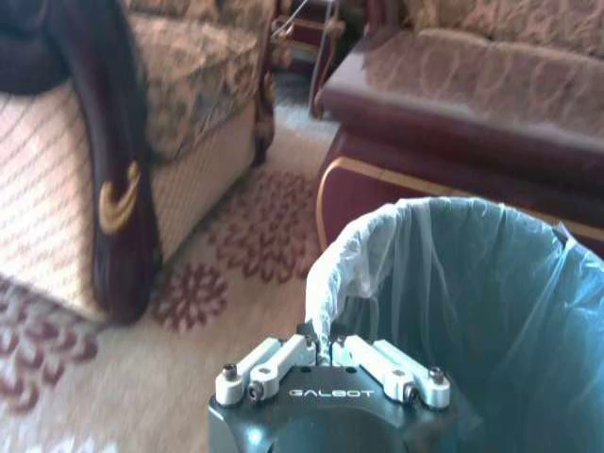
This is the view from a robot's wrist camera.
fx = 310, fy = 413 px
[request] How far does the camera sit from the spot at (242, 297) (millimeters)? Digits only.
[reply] 884
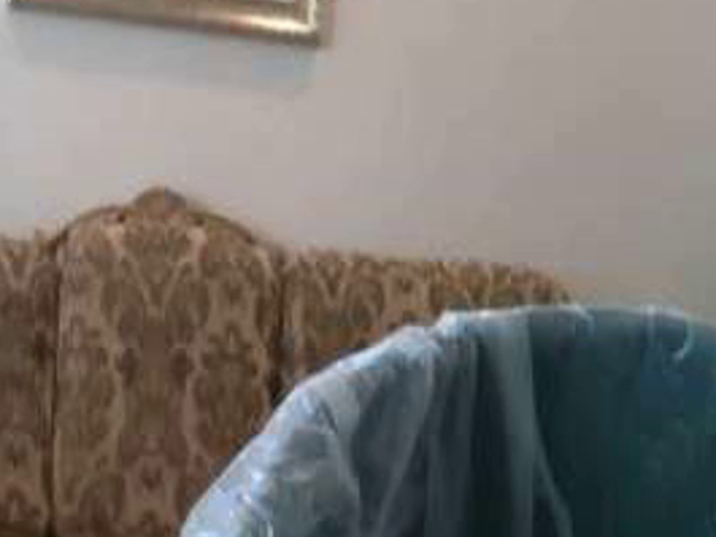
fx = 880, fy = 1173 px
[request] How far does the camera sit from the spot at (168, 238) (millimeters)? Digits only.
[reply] 2040
